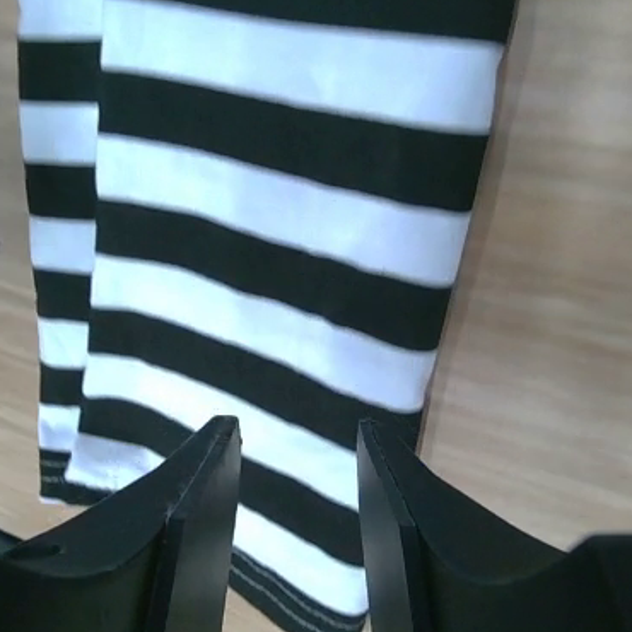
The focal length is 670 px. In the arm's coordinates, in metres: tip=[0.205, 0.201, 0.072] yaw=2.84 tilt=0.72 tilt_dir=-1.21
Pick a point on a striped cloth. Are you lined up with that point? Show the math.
Striped cloth: pixel (257, 118)
Going straight down, the gripper lands at: (375, 369)
Error right in the picture ≈ -0.038 m
Error up in the picture ≈ 0.067 m
Picture right, in the arm's axes = (cos(yaw), sin(yaw)) = (cos(2.84), sin(2.84)) = (-0.955, 0.297)
Picture up, in the arm's axes = (-sin(yaw), cos(yaw)) = (-0.297, -0.955)
Move = error right × picture right + error up × picture up = -0.038 × (-0.955, 0.297) + 0.067 × (-0.297, -0.955) = (0.016, -0.075) m
Target = tip + move = (0.205, 0.201) + (0.016, -0.075) = (0.221, 0.126) m
Length of the move = √(0.016² + (-0.075)²) = 0.077 m
Lined up (within 0.02 m)? 0.077 ≥ 0.02, so no
